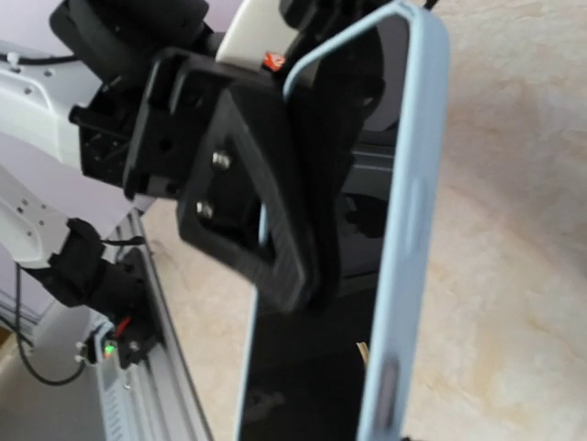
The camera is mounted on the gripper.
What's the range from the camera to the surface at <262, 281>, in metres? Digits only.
0.139
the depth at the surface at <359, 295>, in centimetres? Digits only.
11.1
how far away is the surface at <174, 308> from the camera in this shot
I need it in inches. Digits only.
20.9
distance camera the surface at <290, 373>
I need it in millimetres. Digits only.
132
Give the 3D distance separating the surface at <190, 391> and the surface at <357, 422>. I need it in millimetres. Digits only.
372
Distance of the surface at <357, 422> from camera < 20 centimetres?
yes
